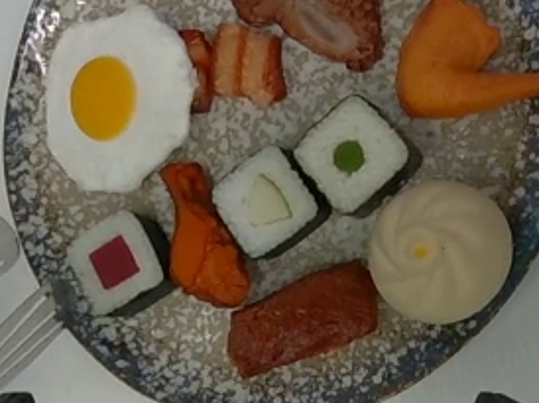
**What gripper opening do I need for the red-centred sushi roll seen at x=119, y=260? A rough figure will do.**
approx. 5 cm

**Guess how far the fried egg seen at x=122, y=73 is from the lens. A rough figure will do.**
approx. 36 cm

